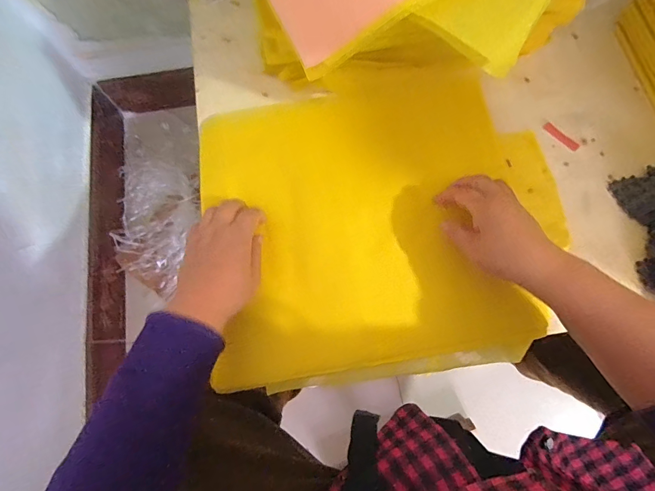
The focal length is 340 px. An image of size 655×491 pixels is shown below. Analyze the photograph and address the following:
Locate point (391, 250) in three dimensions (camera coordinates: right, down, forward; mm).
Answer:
(72, 5, 378)

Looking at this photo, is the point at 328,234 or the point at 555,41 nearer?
the point at 328,234

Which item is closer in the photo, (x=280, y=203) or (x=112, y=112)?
(x=280, y=203)

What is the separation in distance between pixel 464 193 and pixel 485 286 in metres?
0.102

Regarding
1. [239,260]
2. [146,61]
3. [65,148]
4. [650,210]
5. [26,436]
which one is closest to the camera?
[239,260]

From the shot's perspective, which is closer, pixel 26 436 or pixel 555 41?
pixel 555 41

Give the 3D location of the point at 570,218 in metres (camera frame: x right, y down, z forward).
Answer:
(0.284, -0.032, 0.397)

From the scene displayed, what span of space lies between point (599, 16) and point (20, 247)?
37.49 inches

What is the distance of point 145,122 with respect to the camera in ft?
3.060

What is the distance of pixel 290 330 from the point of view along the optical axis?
362mm

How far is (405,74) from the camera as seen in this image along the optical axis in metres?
0.429

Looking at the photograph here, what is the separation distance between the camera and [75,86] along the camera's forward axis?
77.7cm

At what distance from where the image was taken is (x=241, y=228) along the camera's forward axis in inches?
13.24

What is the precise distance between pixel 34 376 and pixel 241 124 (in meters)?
0.527

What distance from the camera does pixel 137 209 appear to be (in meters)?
0.843

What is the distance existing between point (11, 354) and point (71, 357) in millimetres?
100

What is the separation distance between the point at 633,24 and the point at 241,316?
23.88 inches

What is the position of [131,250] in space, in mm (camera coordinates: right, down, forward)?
(-474, 13, 819)

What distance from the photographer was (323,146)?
0.414m

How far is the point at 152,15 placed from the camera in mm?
708

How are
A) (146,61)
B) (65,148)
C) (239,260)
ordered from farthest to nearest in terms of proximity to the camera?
(146,61), (65,148), (239,260)

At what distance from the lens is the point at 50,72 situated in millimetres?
709

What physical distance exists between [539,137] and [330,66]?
310mm
